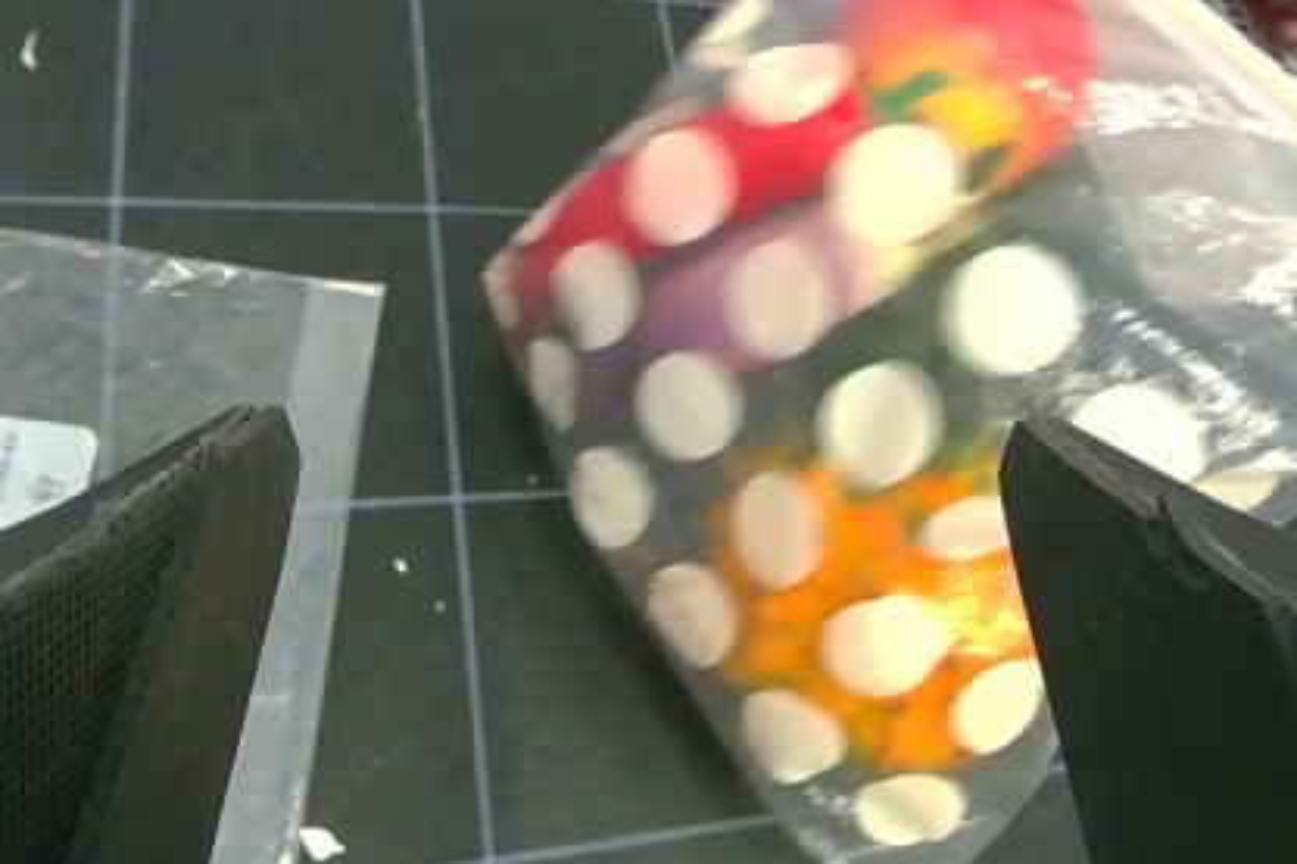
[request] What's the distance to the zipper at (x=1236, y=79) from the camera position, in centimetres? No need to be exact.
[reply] 26
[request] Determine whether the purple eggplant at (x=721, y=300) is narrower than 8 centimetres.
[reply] Yes.
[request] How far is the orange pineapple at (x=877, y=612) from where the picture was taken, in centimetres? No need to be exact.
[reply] 30
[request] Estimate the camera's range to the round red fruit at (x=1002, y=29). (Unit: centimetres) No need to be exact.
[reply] 28
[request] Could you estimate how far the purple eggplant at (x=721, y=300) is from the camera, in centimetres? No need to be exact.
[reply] 31
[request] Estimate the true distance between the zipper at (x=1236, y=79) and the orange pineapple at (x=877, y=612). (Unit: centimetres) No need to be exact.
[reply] 15
